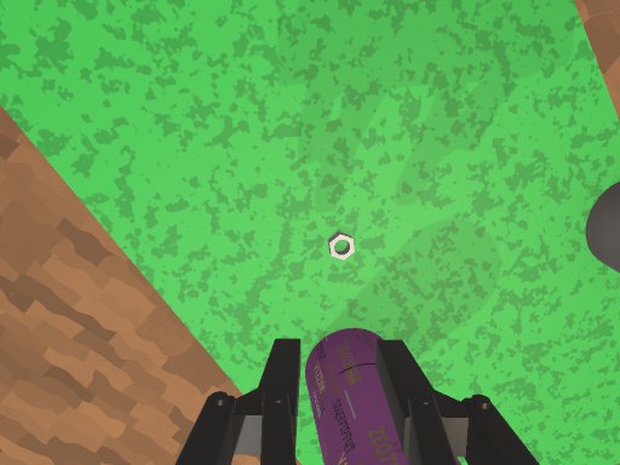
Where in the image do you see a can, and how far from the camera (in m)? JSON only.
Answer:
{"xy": [351, 401], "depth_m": 0.189}

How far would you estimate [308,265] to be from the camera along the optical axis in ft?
0.786

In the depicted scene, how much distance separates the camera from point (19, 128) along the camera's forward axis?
0.671 ft

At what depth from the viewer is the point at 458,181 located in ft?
0.784

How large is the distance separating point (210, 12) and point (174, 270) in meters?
0.128

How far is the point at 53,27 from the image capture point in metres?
0.194

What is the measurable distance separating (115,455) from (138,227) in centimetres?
14.1

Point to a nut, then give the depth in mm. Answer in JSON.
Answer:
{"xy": [345, 251], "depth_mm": 237}

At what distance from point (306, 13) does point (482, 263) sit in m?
0.166

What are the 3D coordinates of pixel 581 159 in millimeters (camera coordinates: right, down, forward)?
(154, -41, 246)

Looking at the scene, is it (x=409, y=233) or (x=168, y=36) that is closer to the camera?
(x=168, y=36)

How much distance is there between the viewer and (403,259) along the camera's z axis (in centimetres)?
24.6

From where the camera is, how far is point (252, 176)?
0.223 m

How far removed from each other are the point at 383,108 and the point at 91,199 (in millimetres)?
154

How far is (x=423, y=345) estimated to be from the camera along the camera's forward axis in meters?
0.262

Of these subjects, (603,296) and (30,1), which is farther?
(603,296)

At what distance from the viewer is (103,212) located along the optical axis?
217 mm

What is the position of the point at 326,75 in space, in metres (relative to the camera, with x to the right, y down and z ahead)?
(0.008, -0.078, 0.215)

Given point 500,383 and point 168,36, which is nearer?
point 168,36
